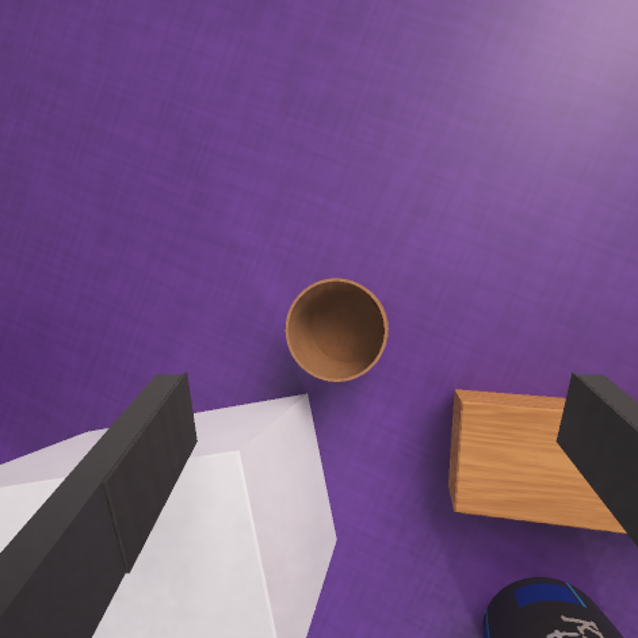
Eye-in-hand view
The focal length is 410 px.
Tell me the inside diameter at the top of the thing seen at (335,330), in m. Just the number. 0.044
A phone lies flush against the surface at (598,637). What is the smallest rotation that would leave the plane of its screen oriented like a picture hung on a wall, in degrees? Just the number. 2
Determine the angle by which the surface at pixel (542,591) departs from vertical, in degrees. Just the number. 7
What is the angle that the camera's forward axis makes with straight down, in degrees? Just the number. 12
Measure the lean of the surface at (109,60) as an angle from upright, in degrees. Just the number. 90
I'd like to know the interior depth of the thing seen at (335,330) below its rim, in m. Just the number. 0.034
